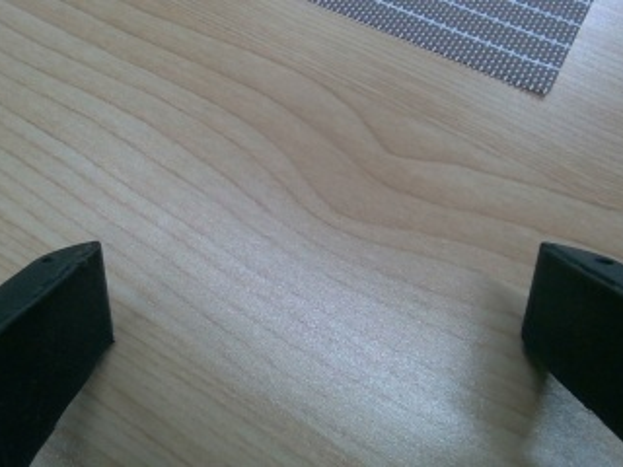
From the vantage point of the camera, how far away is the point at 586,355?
74 millimetres

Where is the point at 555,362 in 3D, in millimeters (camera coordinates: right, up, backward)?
(45, -24, -81)

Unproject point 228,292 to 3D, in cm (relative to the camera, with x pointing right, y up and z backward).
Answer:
(-2.0, -1.4, -9.9)

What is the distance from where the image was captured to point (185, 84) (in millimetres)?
127

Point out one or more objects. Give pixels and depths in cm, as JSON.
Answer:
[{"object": "mat", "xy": [489, 34], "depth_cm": 14.5}]

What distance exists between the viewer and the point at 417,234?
0.11m

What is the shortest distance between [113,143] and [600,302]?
4.63 inches

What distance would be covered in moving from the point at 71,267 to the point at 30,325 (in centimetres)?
1.3

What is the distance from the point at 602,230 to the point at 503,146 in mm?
33

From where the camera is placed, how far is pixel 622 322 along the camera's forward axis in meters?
0.07

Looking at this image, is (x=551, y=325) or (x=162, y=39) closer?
(x=551, y=325)

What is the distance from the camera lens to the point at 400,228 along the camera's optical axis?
11.0 cm

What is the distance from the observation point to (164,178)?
0.368ft

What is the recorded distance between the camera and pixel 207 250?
4.09 inches

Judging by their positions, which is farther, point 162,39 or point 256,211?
point 162,39

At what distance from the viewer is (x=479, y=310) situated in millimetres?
102

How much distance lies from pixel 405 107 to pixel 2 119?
0.12 meters

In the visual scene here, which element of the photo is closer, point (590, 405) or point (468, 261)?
point (590, 405)
